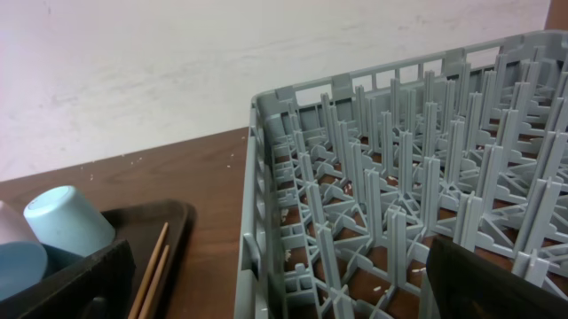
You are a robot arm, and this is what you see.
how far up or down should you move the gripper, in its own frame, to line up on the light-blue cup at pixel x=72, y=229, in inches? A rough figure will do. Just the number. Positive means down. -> 6
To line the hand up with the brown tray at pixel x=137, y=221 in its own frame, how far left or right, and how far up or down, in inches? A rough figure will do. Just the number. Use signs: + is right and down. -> [-8, 7]
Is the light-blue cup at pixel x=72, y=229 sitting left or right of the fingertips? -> left
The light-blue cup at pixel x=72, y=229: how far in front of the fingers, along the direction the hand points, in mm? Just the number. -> 202
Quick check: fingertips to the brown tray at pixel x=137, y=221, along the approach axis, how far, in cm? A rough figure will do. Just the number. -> 26
